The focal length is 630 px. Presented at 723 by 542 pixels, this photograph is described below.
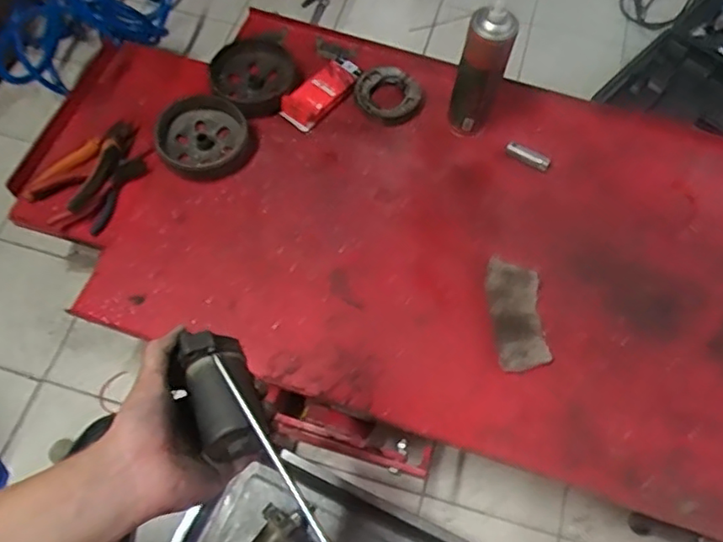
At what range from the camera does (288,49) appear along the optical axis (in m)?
1.023

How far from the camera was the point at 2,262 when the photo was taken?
3.439 ft

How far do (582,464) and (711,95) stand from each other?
3.145 ft

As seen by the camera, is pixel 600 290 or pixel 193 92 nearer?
pixel 600 290

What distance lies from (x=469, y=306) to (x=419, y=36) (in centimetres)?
86.7

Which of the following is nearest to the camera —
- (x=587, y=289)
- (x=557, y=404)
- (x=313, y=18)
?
(x=557, y=404)

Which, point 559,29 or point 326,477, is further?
point 559,29

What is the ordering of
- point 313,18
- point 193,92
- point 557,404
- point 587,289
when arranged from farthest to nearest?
point 313,18
point 193,92
point 587,289
point 557,404

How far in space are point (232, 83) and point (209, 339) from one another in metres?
0.651

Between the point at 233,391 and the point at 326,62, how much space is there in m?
0.741

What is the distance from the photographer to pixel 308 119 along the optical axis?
979 mm

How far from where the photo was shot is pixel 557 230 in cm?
90.9

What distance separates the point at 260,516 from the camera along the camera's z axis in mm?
895

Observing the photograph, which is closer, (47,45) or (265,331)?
(265,331)

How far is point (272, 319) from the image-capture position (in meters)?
0.848

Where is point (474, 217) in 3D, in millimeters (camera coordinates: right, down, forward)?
(161, -76, 897)

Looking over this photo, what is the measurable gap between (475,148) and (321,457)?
1.714 feet

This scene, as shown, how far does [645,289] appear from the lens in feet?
2.917

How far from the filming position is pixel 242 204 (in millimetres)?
911

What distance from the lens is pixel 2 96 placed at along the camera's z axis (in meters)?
1.058

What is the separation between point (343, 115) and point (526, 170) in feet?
0.975

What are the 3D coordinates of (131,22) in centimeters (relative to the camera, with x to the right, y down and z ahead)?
(-45.0, -48.7, 123.1)

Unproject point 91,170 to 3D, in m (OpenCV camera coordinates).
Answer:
(-0.390, -0.145, 0.907)
